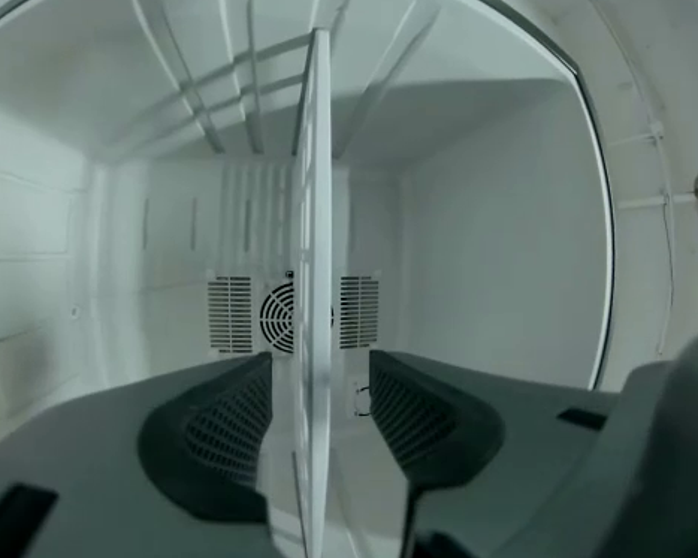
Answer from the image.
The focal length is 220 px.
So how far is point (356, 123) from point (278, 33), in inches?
It's about 3.7 inches.

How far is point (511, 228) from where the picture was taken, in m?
I'd say 0.148 meters.

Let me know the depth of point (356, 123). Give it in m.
Maybe 0.152 meters.

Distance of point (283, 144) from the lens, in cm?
About 18.3 centimeters.

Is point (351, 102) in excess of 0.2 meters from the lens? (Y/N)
N.

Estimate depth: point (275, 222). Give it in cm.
It's roughly 23.1 centimeters from the lens.

